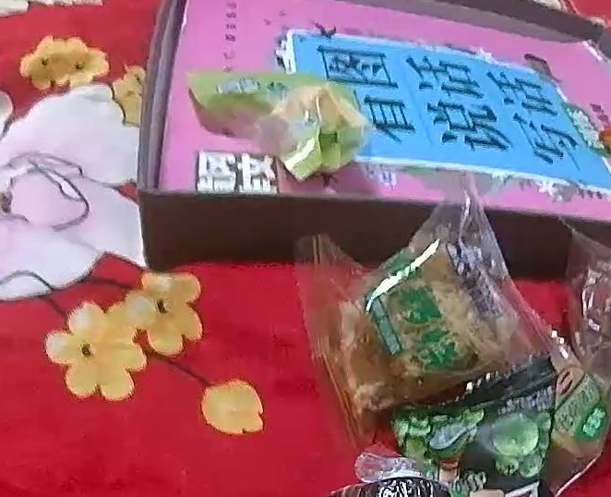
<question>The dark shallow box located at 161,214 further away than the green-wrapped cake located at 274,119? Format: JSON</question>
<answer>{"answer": false}</answer>
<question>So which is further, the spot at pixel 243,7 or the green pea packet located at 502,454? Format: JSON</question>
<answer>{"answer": "spot at pixel 243,7"}</answer>
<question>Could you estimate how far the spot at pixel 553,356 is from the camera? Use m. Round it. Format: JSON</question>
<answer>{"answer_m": 0.16}</answer>
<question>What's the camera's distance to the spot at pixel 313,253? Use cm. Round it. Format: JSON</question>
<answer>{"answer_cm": 16}</answer>
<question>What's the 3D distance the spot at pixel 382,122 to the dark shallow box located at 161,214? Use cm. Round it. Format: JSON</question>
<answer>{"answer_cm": 13}</answer>
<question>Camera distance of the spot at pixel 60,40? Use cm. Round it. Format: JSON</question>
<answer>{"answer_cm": 24}</answer>
